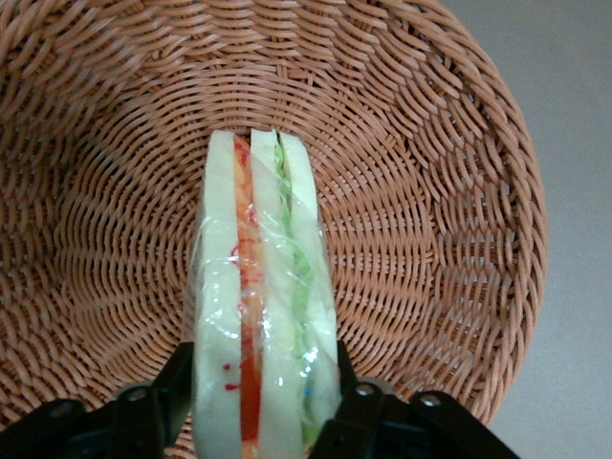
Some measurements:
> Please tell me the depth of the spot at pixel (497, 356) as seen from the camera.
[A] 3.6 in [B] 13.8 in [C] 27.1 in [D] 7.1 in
[D]
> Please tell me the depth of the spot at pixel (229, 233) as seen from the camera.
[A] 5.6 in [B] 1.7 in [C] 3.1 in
[A]
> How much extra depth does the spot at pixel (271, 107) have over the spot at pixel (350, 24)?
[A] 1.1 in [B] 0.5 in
[A]
